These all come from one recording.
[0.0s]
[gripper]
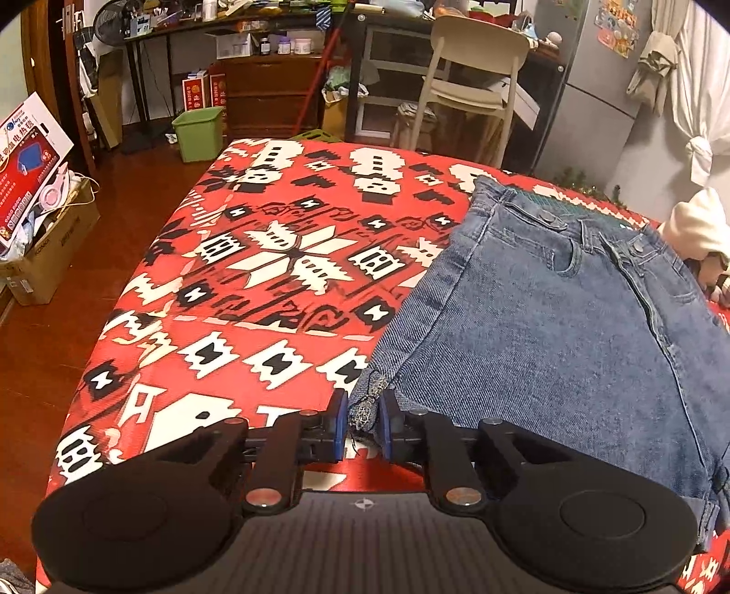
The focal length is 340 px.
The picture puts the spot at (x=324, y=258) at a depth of twenty-six centimetres.
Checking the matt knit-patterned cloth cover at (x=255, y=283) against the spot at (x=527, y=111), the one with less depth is the matt knit-patterned cloth cover at (x=255, y=283).
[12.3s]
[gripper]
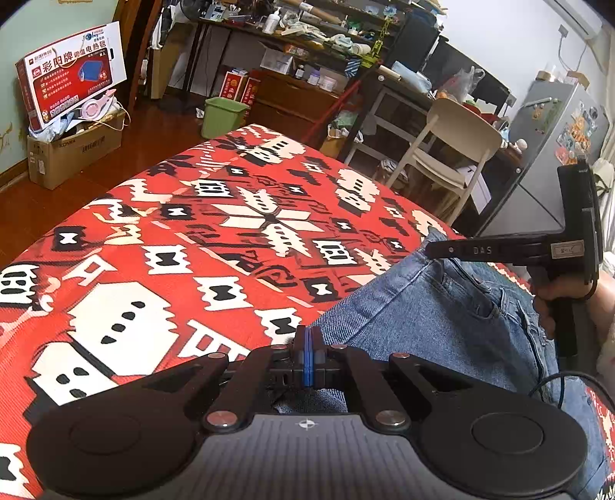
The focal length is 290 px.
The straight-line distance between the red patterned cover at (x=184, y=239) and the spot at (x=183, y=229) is one centimetre.
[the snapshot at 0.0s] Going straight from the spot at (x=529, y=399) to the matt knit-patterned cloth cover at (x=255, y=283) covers twenty centimetres.
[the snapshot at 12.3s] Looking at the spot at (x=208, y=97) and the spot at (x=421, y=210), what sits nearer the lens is the spot at (x=421, y=210).
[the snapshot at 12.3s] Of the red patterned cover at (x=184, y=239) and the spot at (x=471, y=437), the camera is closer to the spot at (x=471, y=437).
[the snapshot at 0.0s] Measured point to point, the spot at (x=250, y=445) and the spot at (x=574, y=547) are eight centimetres apart.
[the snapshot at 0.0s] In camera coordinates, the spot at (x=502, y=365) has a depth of twenty-one centimetres.
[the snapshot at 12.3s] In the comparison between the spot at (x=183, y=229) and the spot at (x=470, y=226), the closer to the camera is the spot at (x=183, y=229).
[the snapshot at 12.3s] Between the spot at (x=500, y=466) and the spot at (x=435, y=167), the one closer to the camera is the spot at (x=500, y=466).
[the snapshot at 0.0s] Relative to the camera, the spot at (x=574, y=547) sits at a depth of four centimetres.
